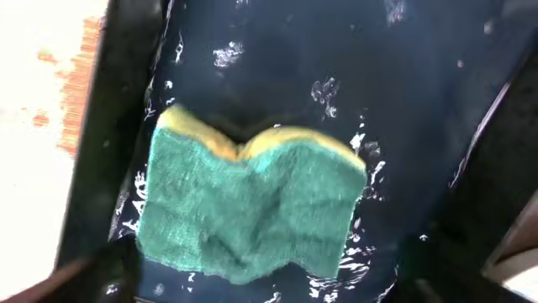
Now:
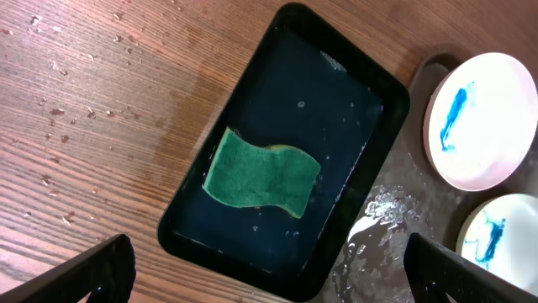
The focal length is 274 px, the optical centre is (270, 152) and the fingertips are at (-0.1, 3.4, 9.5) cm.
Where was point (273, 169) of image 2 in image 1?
[257, 200]
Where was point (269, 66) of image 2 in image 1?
out of view
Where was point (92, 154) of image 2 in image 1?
out of view
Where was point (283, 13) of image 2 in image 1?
out of view
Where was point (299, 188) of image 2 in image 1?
[321, 223]
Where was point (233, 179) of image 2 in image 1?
[188, 221]
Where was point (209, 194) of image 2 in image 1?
[145, 252]
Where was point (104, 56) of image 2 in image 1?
out of view
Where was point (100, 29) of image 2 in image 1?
out of view
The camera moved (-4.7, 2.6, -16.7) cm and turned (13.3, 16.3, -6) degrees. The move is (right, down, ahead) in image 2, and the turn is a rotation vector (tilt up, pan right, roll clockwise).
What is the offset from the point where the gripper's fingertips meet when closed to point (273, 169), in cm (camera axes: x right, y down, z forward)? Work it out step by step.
Same point in image 1: (257, 200)
Lens distortion: small
Corrected for the turn = (257, 200) rotated by (-13.3, -16.3, 6) degrees = (162, 269)
Disparity in x = 162 - 273 = -111 px
Pixels from centre = 162 - 270 = -108 px
Depth = (focal length * move right - pixels from centre * move ahead) / disparity = (274 * (-4.7) - (-108) * (-16.7)) / (-111) = (-1287.8 - 1803.6) / (-111) = -3091.4 / (-111) = 27.9 cm
Right of the camera = (x - centre x) * depth / focal length = (273 - 270) * 27.9 / 274 = 0.3 cm
Down from the camera = (y - centre y) * depth / focal length = (169 - 152) * 27.9 / 274 = 1.7 cm
Offset = (right, down, depth) - fingertips = (0.3, 1.7, 27.9) - (-0.1, 3.4, 9.5) = (0.4, -1.7, 18.4) cm
Would the fingertips close on that exact spot? no
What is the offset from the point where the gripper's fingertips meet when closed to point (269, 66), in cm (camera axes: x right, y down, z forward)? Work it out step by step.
Same point in image 1: out of view, so can't triangulate
Depth ≈ 29.9 cm
Right of the camera = (x - centre x) * depth / focal length = (269 - 270) * 29.9 / 274 = -0.1 cm
Down from the camera = (y - centre y) * depth / focal length = (66 - 152) * 29.9 / 274 = -9.4 cm
Offset = (right, down, depth) - fingertips = (-0.1, -9.4, 29.9) - (-0.1, 3.4, 9.5) = (0.0, -12.8, 20.4) cm
Would the fingertips close on that exact spot? no
